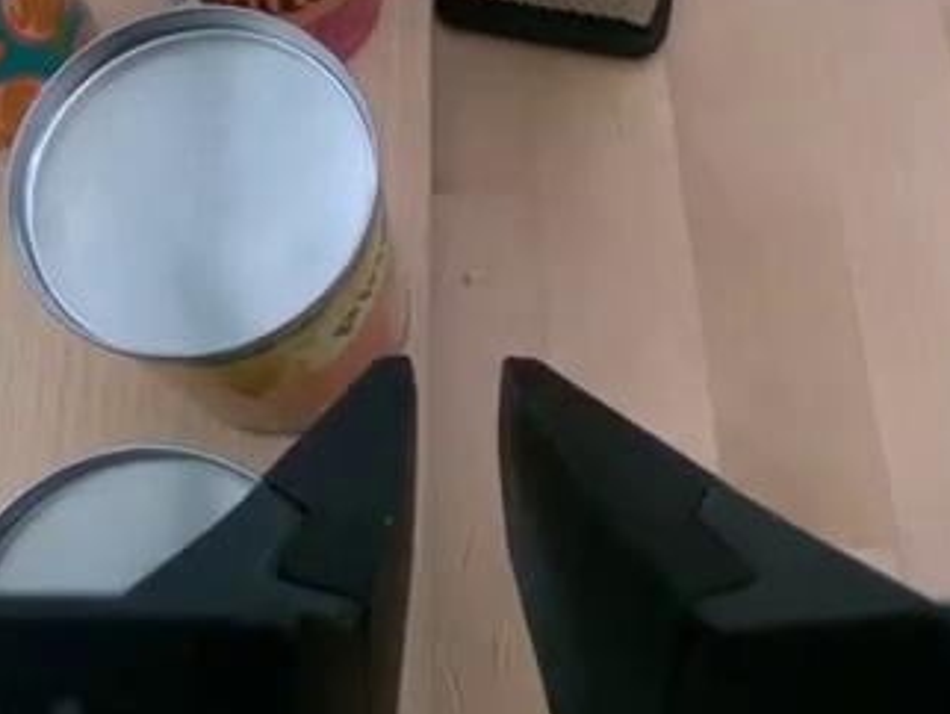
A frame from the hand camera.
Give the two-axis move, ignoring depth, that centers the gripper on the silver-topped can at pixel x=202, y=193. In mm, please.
In the plane at right angles to the fingers, the tool must move to align with the silver-topped can at pixel x=202, y=193 by 41 mm to the left and 5 mm up.
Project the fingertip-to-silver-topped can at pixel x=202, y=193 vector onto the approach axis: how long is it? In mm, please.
The forward offset of the silver-topped can at pixel x=202, y=193 from the gripper's fingertips along the approach axis is 68 mm.
